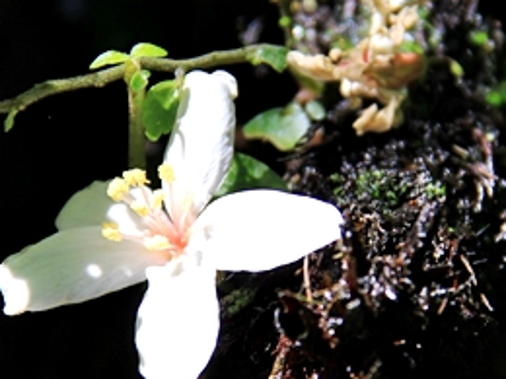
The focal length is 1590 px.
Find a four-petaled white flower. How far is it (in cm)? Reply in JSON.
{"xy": [172, 240], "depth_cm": 23.1}
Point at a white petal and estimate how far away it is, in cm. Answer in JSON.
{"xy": [69, 271], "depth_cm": 22.8}
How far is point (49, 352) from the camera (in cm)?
28.2
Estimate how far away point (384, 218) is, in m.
0.233
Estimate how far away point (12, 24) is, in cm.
28.7
